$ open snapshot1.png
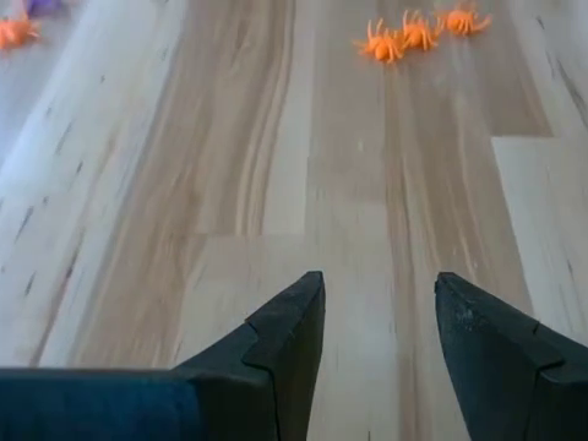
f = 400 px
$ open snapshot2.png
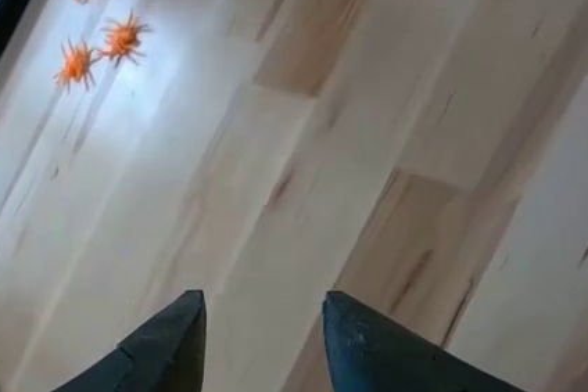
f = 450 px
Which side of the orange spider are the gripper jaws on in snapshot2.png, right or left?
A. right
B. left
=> A.
